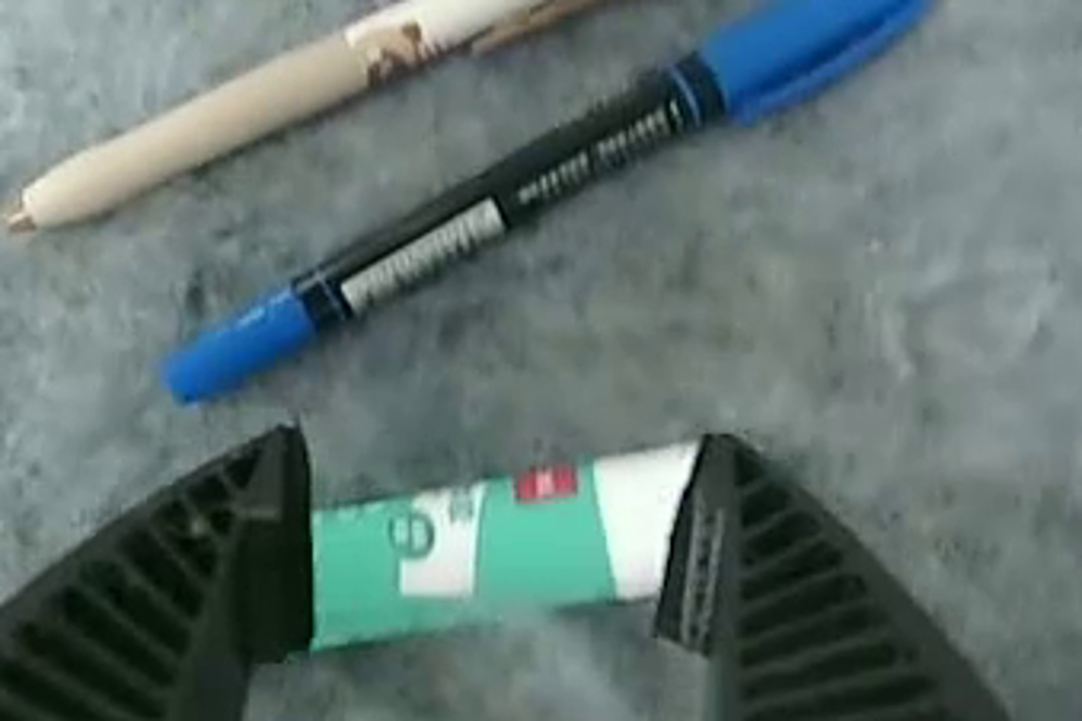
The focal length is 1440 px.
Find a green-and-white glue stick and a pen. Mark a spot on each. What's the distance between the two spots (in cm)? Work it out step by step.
Green-and-white glue stick: pixel (569, 534), depth ≈ 20.0 cm
Pen: pixel (796, 46), depth ≈ 23.1 cm
Offset in the image plane ≈ 8.2 cm
Depth offset = 23.1 − 20.0 = 3.1 cm
Total distance = √(offset in the image plane² + depth offset²) = √(8.2² + 3.1²) = 8.8 cm
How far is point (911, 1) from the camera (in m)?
0.235
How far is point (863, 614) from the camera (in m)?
0.109
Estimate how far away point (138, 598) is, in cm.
11.0
